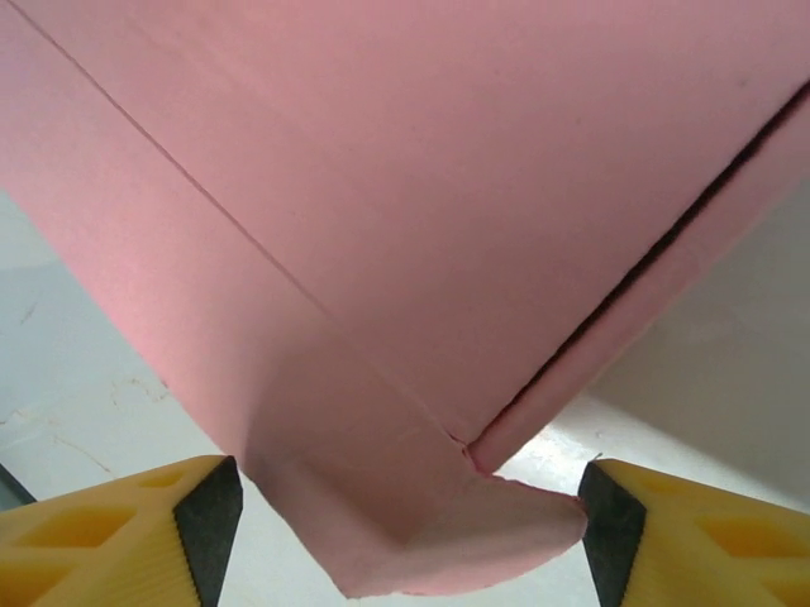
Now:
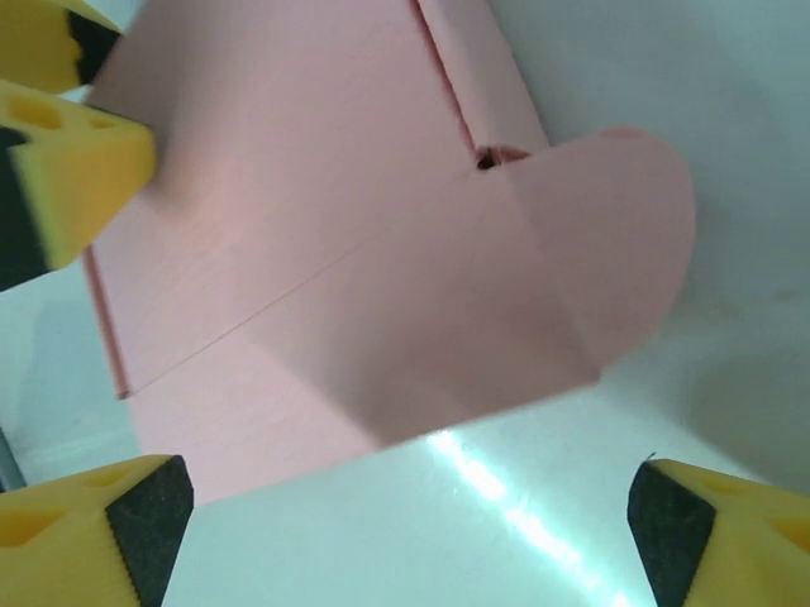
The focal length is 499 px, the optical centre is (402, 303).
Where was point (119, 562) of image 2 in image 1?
on the gripper
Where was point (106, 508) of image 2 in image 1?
on the gripper
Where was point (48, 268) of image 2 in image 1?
moved
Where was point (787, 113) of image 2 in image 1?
out of view
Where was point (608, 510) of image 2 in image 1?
out of view
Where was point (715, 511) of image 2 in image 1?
on the gripper
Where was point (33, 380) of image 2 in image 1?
out of view
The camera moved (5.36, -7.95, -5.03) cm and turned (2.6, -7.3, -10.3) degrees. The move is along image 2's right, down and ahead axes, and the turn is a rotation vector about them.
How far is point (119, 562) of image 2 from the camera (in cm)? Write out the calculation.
Match in image 1: it moves with the camera, so can't triangulate
Depth by eye ≈ 7.4 cm
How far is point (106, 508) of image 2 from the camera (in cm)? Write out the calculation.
Match in image 1: it moves with the camera, so can't triangulate
Depth by eye ≈ 7.1 cm
